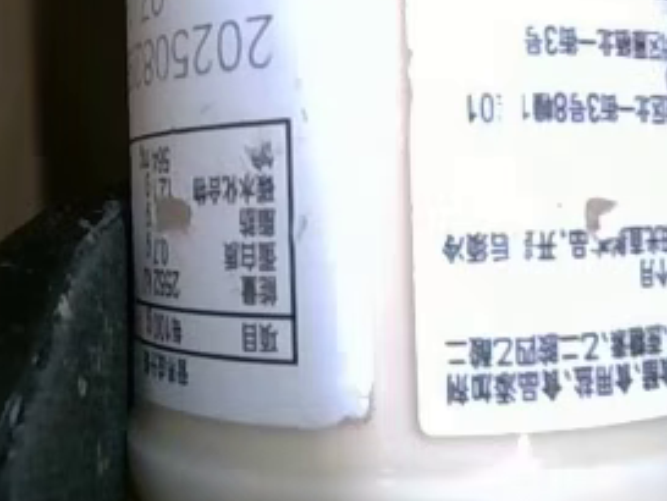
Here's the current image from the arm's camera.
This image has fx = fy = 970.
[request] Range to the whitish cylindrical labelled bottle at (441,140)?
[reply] 7.0 centimeters
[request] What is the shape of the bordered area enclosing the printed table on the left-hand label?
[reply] The bordered area is rectangular.
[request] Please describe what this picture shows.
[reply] The picture shows a close-up of a pale container bearing white labels with upside-down Chinese text and a printed table, with a dark, scuffed object at the left edge.
